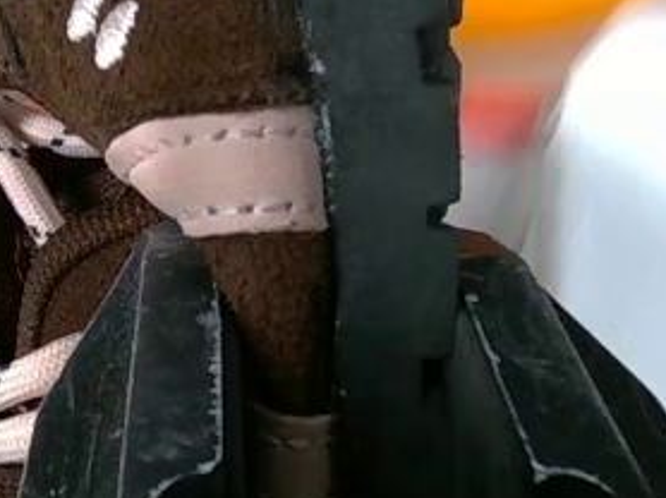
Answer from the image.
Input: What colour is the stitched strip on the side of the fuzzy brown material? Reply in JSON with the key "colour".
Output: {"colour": "pale pink"}
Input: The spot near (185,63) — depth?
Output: 7.4 cm, roughly.
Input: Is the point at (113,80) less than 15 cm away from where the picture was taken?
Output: Yes
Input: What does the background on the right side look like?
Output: It is a blurry area of white, with orange and red patches near the top.
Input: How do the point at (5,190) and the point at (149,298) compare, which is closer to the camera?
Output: It looks like the point at (149,298) is nearer.
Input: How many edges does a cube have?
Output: A cube has twelve edges.
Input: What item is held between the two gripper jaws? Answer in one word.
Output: Shoe
